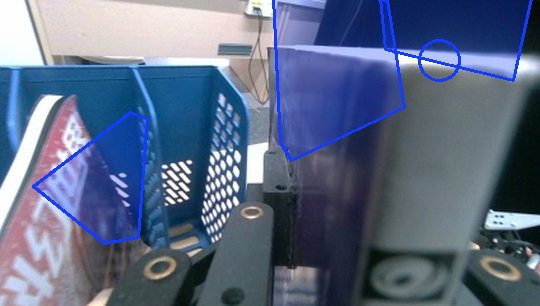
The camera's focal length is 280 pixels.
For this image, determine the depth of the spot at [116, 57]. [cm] approx. 147.9 cm
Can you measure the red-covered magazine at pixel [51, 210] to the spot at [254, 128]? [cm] approx. 158.9 cm
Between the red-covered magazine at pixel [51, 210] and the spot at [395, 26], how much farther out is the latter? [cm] approx. 130.4 cm
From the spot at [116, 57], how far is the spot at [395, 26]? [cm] approx. 151.0 cm
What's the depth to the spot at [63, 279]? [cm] approx. 17.0 cm
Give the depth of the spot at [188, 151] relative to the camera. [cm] approx. 35.7 cm
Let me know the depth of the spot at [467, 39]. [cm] approx. 121.0 cm
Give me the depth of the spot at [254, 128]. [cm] approx. 174.8 cm
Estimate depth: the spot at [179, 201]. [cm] approx. 41.7 cm
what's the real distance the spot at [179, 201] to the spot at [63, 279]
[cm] approx. 24.7 cm
